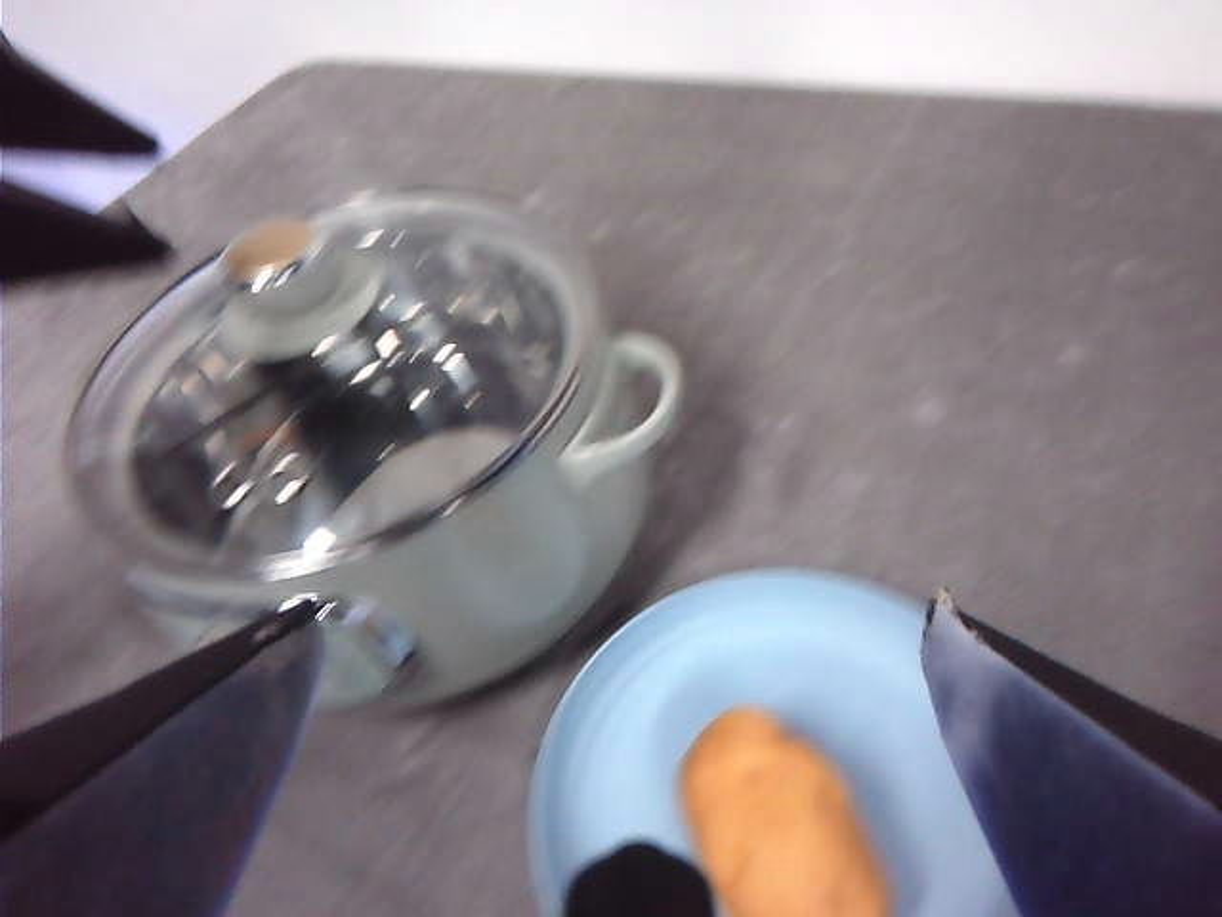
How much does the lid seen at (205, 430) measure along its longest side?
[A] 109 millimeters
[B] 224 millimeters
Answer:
B
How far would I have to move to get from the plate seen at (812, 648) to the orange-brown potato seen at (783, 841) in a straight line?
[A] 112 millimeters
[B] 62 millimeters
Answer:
A
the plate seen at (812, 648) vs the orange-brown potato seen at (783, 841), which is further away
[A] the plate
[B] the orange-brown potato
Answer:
A
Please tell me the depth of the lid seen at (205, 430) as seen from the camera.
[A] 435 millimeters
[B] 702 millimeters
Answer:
A
